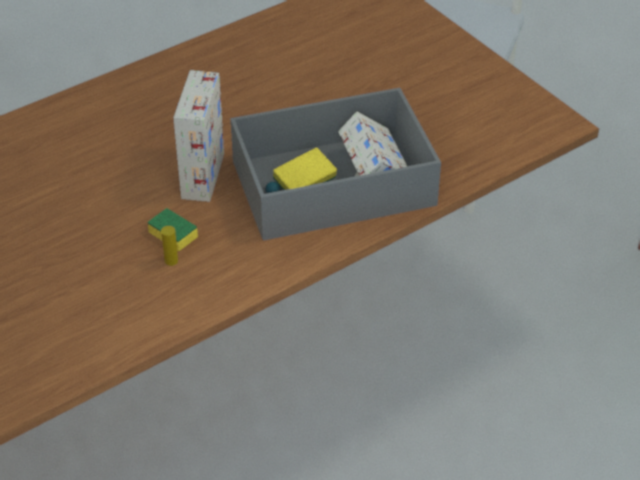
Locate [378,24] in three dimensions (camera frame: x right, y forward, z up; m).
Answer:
(0.144, 3.286, 0.530)

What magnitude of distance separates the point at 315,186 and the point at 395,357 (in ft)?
3.259

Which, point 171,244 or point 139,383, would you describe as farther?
point 139,383

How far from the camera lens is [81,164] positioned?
2.907 meters

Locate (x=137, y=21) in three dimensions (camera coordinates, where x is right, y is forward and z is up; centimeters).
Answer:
(-63.7, 466.1, 76.3)

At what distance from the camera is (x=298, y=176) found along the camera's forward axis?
2.803 meters

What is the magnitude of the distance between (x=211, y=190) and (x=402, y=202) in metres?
0.405

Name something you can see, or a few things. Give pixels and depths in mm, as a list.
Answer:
- sponge [178, 223]: 2729 mm

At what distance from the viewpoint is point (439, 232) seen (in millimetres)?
3898

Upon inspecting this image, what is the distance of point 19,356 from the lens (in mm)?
2511

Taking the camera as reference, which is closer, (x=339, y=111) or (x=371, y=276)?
(x=339, y=111)

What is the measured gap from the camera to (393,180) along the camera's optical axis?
2.726 meters

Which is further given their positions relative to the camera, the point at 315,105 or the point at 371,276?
the point at 371,276

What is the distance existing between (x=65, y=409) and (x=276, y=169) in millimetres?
695

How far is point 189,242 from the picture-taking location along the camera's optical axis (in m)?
2.728

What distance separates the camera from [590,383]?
3489 millimetres

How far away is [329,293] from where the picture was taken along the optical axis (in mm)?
3721

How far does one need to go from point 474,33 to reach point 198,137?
1373 millimetres
